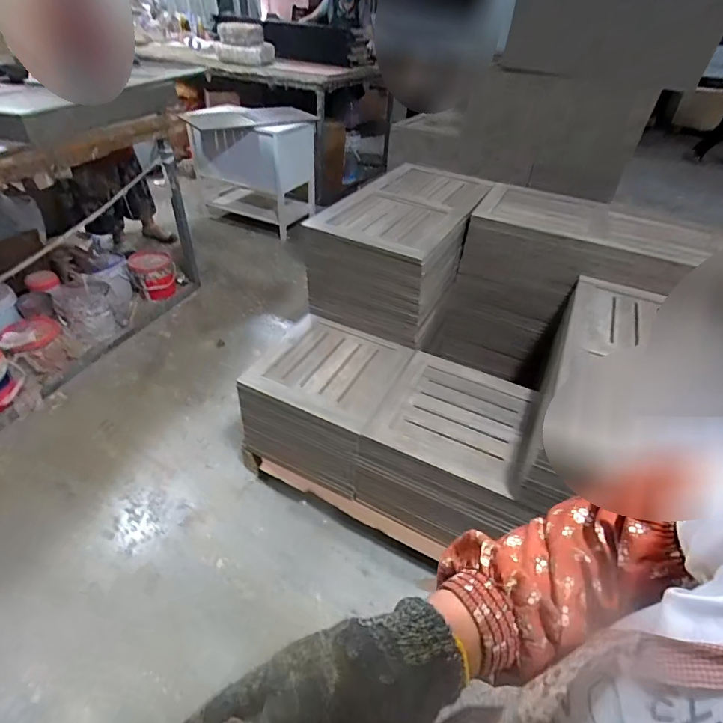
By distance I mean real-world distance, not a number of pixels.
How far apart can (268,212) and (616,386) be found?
2154mm

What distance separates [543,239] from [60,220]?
2078 mm

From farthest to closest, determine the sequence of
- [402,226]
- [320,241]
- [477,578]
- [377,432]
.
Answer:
[402,226] > [320,241] > [377,432] > [477,578]

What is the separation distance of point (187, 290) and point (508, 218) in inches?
60.14

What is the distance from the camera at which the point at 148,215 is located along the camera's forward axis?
225.8cm

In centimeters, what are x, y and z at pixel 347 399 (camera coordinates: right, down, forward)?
(-3.7, 10.0, 112.5)

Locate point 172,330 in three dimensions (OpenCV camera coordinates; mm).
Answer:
(-842, -138, 1895)

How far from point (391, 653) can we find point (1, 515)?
56.37 inches

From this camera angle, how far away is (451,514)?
104.4 centimetres

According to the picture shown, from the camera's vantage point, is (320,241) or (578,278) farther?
(578,278)

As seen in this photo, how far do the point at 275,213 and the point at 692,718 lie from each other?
274.4cm

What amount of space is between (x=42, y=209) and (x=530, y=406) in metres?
2.16

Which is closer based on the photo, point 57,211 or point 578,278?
point 578,278

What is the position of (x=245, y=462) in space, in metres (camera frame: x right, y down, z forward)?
(-0.388, 0.336, 1.418)

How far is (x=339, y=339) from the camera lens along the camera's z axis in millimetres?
1338

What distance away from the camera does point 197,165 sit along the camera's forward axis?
2.48 metres

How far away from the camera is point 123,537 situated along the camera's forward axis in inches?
47.51

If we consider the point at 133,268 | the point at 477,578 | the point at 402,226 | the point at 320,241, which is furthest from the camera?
the point at 133,268

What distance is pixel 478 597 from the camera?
263 millimetres

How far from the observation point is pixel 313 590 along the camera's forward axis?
1.15m

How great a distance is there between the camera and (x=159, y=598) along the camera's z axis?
1.09 m

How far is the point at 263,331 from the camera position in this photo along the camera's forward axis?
198.8 cm

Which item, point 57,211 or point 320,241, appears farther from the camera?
point 57,211
